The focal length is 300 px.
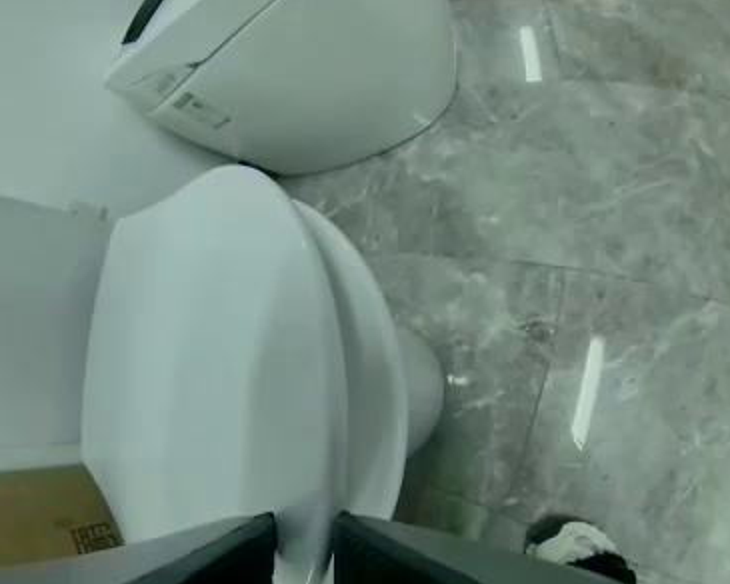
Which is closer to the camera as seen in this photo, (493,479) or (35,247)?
(35,247)

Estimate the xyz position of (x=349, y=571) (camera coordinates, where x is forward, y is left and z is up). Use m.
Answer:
(0.071, 0.001, -0.088)

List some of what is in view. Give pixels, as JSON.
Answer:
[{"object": "lid", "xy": [193, 369]}]

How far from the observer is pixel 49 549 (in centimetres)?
19.3

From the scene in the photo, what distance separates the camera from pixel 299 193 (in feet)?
2.68

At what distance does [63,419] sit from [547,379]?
72.0 cm

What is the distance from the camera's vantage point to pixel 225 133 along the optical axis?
586 mm

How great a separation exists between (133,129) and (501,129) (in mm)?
777

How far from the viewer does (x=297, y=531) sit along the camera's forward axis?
3.38 inches

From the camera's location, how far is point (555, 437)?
0.40 meters

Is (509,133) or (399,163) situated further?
(399,163)

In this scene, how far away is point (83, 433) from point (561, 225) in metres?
0.79

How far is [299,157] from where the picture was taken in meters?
0.71

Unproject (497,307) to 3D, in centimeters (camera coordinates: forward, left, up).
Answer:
(49.8, -21.7, -1.8)

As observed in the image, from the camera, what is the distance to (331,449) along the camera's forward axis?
0.10 metres

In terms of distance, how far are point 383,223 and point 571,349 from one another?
417 mm

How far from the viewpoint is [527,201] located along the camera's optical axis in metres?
0.52
